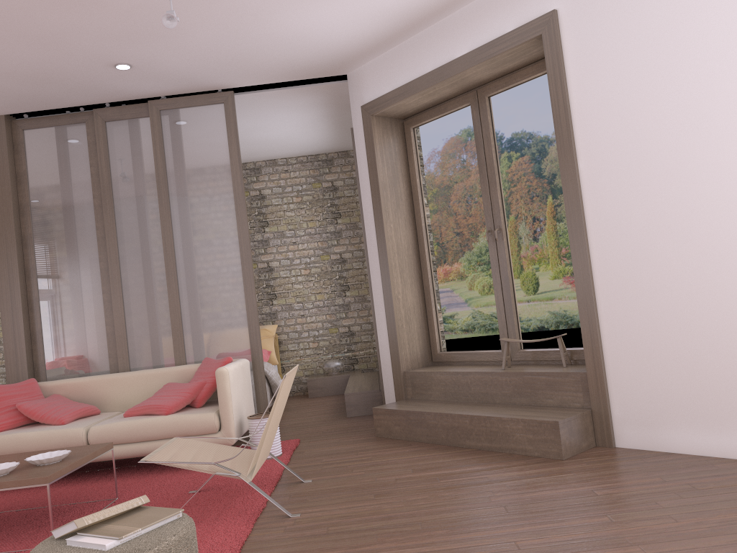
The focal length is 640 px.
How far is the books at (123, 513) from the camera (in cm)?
249.1
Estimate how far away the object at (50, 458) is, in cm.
375.6
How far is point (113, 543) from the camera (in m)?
2.441
